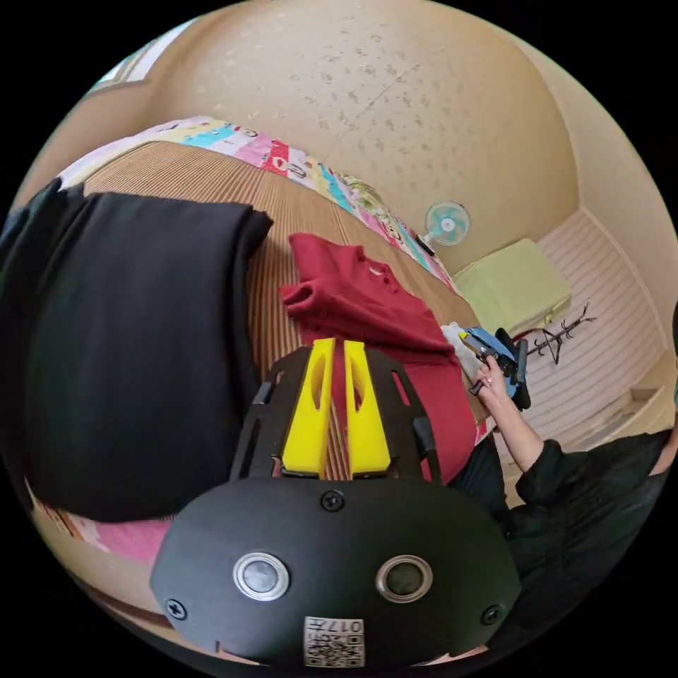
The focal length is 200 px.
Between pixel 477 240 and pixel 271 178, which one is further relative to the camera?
pixel 477 240

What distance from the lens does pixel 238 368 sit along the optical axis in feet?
0.511

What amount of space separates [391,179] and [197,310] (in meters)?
1.842

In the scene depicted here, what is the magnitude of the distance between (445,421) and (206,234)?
0.571 m

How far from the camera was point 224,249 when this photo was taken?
19.5cm

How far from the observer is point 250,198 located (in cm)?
40.0

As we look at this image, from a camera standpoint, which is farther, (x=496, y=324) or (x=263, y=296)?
(x=496, y=324)

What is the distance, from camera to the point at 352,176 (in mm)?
1231

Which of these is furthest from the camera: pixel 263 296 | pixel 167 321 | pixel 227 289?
pixel 263 296

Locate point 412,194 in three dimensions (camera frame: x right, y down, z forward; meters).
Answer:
(0.628, -1.346, 1.406)

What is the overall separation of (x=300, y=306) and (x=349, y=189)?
1326 mm

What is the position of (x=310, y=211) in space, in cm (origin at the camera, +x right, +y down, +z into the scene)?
(-10.3, -43.2, 55.2)

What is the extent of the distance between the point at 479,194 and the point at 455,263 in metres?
0.959

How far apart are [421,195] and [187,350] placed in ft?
6.734

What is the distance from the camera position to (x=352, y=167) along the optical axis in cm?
117.7

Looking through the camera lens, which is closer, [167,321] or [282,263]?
[167,321]

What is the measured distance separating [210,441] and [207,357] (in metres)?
0.063

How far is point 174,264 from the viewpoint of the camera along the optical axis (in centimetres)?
15.3

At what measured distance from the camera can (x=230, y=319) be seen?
0.573ft

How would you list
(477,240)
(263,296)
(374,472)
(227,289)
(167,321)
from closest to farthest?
(374,472), (167,321), (227,289), (263,296), (477,240)

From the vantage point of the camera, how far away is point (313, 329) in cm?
30.7

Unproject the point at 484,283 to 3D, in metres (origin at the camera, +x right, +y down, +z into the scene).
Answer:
(1.812, -0.790, 2.076)

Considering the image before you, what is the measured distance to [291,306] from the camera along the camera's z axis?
0.924 feet
